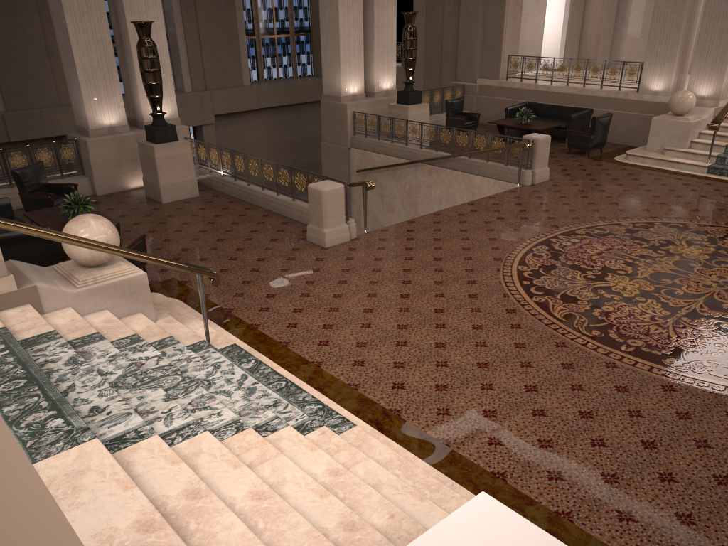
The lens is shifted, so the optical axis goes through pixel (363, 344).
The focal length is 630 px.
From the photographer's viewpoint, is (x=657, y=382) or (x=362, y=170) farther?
(x=362, y=170)

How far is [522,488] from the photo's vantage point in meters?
4.38

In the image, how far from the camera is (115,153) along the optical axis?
444 inches

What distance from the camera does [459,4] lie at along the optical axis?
665 inches

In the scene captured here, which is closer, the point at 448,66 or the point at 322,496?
the point at 322,496

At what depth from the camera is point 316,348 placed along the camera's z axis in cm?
620

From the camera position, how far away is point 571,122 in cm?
1431

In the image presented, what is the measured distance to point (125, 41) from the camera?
11.2m

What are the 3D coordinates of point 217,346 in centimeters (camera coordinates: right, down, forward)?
(-139, 2, 596)

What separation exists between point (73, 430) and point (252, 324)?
335 centimetres

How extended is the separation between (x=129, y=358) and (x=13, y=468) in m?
1.83

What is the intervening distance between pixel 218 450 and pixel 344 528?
92cm

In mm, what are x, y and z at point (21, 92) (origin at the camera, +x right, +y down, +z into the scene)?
(-8730, -6448, 15974)

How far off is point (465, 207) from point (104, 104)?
6.65 meters

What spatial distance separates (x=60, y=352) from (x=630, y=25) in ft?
66.6

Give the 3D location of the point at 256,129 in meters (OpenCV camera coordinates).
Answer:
(-3.62, -7.24, 21.08)

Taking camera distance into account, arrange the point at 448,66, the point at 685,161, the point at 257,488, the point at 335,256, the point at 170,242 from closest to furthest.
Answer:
1. the point at 257,488
2. the point at 335,256
3. the point at 170,242
4. the point at 685,161
5. the point at 448,66

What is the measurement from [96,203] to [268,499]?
9233 millimetres

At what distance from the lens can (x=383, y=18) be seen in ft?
47.3

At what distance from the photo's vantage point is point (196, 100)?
18716 mm

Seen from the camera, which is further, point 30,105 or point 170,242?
point 30,105

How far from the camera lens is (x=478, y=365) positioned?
5.87 m

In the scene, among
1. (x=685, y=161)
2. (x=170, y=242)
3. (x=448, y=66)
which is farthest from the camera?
(x=448, y=66)
